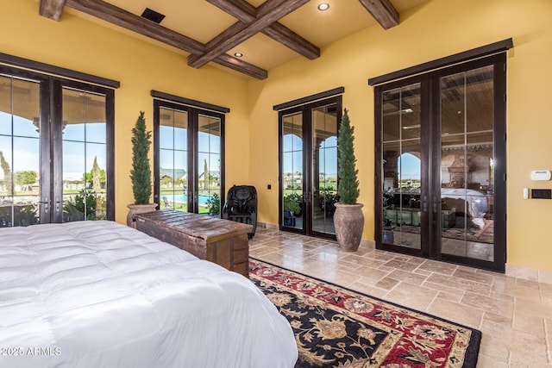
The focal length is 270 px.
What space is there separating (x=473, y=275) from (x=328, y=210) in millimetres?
2539

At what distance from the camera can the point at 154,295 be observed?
38.2 inches

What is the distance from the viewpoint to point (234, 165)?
6562 mm

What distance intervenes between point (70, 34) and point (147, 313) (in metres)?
5.12

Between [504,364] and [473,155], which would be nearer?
[504,364]

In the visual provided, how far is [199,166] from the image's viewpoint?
5859mm

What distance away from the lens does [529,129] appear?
3.16 m

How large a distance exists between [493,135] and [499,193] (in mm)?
740

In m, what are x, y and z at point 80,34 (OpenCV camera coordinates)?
(-3.13, -2.39, 4.26)

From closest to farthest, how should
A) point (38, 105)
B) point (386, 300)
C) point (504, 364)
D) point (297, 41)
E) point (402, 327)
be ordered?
point (504, 364) → point (402, 327) → point (386, 300) → point (38, 105) → point (297, 41)

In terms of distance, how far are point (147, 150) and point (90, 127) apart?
922 mm

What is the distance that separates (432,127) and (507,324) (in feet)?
8.80

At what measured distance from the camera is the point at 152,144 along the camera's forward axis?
16.9 ft

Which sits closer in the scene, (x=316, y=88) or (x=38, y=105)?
(x=38, y=105)

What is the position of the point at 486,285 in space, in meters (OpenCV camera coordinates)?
(2.31, 1.12, 2.93)

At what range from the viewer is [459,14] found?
3.67 meters

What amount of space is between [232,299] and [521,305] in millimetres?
2916

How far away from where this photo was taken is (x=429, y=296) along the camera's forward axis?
2.67 m

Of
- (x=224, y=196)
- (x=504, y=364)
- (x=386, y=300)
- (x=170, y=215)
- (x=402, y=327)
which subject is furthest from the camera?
(x=224, y=196)

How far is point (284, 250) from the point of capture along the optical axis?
4.46m

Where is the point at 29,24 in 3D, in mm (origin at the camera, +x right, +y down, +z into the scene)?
(-3540, -2294, 3824)

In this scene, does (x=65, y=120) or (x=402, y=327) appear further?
(x=65, y=120)

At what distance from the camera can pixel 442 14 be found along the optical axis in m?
3.81
